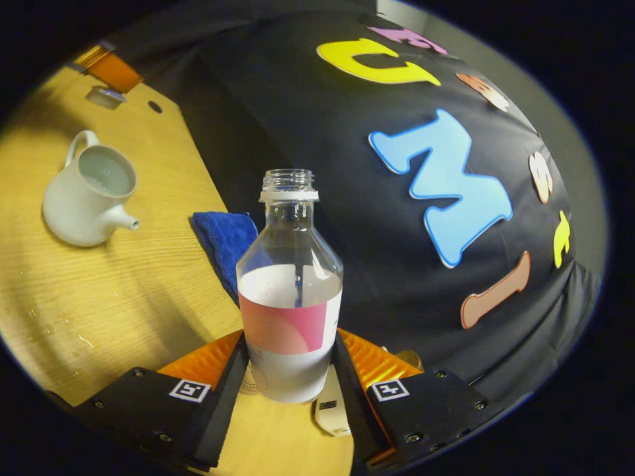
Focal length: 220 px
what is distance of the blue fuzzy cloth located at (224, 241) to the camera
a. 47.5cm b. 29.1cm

b

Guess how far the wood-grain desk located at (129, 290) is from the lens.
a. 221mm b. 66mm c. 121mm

c

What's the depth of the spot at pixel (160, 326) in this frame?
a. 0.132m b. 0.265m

a

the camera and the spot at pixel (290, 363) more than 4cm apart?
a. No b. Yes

b

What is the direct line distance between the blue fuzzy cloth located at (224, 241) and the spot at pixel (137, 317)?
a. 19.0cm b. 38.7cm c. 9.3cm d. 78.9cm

a

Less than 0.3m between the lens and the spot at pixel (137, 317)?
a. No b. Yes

b

